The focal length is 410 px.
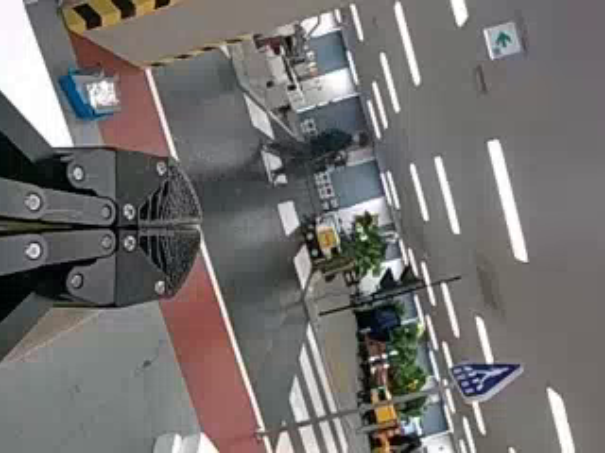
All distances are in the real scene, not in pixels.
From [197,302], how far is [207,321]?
170 mm

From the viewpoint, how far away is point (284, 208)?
7.500 m

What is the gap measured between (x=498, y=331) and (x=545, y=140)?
3.674 m

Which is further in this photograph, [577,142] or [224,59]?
[224,59]

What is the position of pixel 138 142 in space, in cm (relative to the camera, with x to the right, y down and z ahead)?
(-103.0, -53.5, 269.5)

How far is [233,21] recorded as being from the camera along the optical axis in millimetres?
2594

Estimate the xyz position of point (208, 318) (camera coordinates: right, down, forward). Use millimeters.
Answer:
(-656, 650, 2982)

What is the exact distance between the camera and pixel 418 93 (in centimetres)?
653.3

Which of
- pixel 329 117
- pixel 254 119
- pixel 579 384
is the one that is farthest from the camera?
pixel 329 117

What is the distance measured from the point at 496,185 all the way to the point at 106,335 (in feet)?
12.872

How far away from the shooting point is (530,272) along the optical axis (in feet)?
13.145

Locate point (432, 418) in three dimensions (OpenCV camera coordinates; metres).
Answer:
(3.774, 5.590, 11.628)

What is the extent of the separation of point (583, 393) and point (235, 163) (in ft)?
14.182

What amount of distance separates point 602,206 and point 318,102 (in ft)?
27.377

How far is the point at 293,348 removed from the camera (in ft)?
17.133

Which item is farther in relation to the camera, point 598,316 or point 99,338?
point 598,316

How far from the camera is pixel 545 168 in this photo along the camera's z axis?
308.9cm

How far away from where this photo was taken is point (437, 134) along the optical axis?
609.2cm

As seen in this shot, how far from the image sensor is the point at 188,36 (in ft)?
8.719

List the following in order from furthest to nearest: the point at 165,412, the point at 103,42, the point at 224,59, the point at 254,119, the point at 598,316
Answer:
the point at 254,119 > the point at 224,59 > the point at 598,316 > the point at 103,42 > the point at 165,412

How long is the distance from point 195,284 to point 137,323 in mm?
883

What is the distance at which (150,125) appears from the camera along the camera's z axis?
293.9 centimetres

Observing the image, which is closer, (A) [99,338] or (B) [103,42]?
(A) [99,338]
